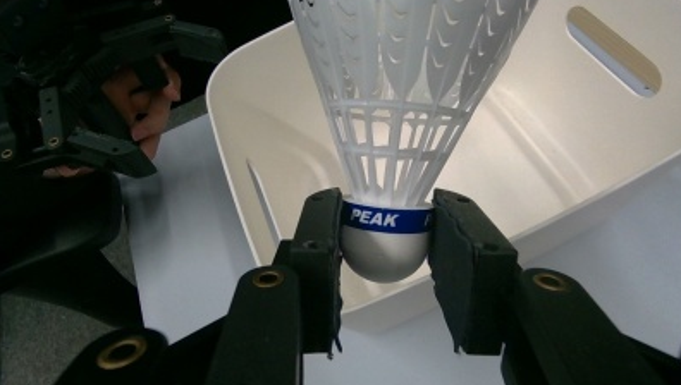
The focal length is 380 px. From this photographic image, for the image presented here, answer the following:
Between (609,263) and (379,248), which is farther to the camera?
(609,263)

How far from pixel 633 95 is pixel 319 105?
0.727 ft

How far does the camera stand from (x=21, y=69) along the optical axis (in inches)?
8.60

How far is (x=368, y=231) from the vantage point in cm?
8.3

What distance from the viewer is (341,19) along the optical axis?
0.220 ft

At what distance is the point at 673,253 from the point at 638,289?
0.040 m

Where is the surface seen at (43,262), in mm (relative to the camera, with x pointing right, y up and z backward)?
(-232, -54, -296)

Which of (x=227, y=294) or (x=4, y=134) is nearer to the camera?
(x=4, y=134)

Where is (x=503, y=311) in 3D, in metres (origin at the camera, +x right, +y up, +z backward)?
(0.032, -0.024, -0.073)

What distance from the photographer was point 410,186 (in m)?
0.078

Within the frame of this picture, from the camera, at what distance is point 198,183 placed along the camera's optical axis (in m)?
0.378

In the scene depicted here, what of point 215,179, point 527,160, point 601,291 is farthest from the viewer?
point 215,179

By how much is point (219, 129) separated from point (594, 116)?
269mm

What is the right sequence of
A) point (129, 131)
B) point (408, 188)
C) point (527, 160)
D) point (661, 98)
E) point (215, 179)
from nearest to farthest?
point (408, 188)
point (661, 98)
point (129, 131)
point (527, 160)
point (215, 179)

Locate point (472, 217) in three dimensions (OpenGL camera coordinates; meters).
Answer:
(0.029, -0.005, -0.082)

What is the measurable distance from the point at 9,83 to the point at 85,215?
0.126m

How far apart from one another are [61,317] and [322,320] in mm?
1312

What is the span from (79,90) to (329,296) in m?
0.242

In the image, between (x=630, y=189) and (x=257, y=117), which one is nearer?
(x=630, y=189)

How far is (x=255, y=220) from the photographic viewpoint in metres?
0.194

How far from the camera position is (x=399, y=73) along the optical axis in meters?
0.068

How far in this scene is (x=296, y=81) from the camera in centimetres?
27.6

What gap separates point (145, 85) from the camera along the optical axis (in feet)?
0.929
